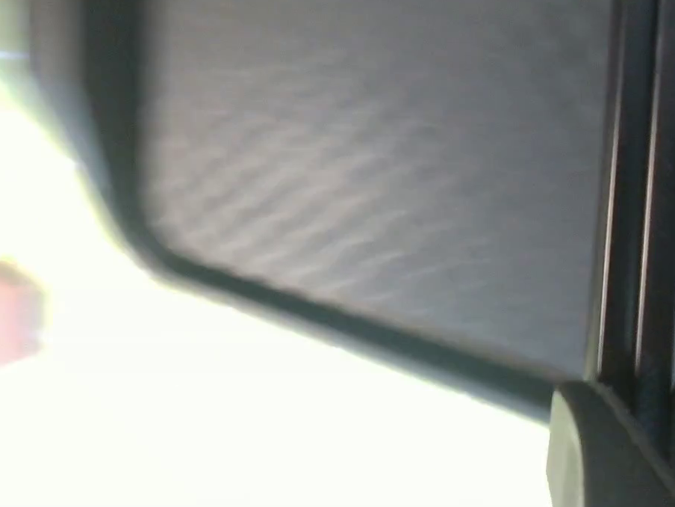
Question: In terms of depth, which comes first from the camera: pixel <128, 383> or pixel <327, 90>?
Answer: pixel <327, 90>

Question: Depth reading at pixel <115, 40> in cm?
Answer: 26.1

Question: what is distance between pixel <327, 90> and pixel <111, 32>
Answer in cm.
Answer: 8.5

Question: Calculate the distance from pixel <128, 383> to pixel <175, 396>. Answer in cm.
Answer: 2.8

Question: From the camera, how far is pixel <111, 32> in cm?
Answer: 25.9

